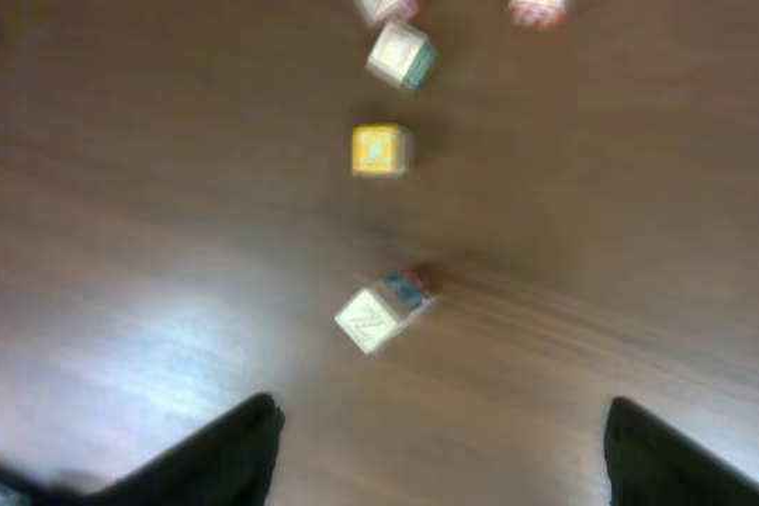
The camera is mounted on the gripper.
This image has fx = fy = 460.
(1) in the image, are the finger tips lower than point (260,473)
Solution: no
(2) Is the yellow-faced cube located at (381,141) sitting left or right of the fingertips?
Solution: left
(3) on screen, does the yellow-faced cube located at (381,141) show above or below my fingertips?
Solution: above
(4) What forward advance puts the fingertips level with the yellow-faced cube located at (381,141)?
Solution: 25.6 cm
